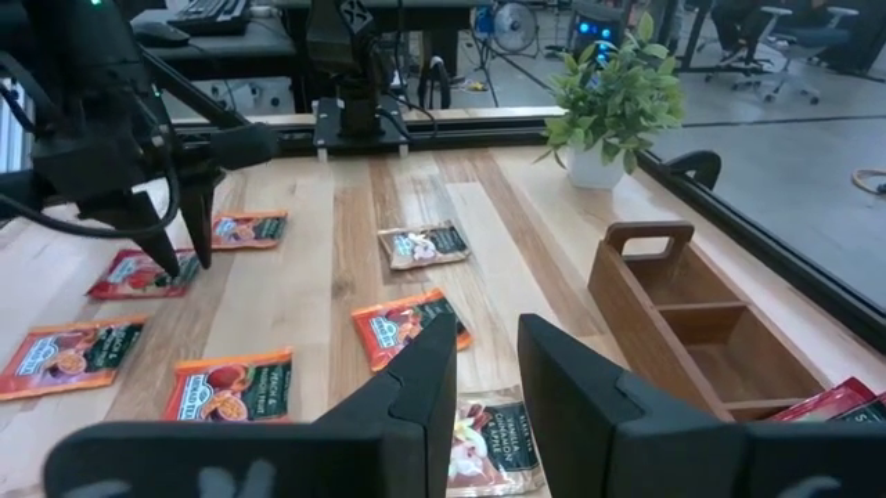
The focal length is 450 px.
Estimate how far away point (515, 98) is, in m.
3.473
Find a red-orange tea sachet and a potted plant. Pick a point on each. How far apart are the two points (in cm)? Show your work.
Red-orange tea sachet: at (231, 389), depth ≈ 28.6 cm
Potted plant: at (616, 90), depth ≈ 45.8 cm
Offset across the image ≈ 40.2 cm
Depth offset = 45.8 - 28.6 = 17.2 cm
Distance = √(offset across the image² + depth offset²) = √(40.2² + 17.2²) = 43.7 cm
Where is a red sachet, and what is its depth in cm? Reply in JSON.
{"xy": [850, 394], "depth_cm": 22.0}
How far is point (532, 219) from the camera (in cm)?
48.5
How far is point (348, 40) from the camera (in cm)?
51.3
